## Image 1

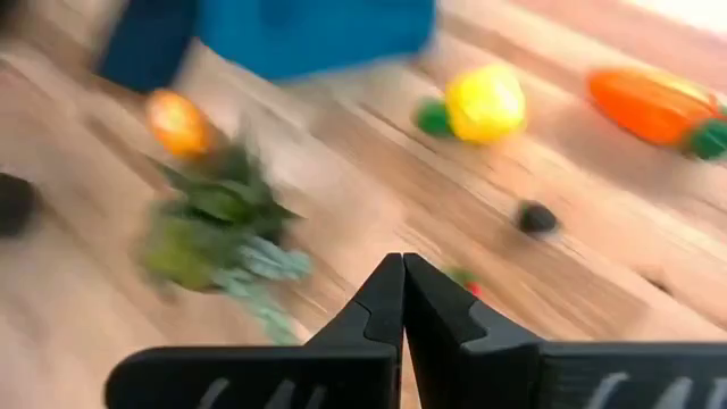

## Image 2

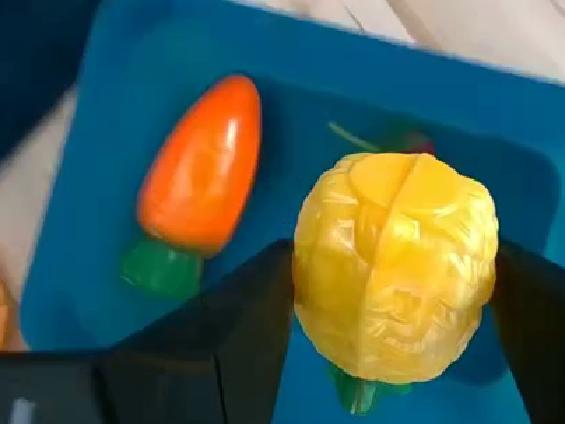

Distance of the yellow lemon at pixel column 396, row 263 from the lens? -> 8.7 cm
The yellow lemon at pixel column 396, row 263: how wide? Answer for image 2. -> 4.1 cm
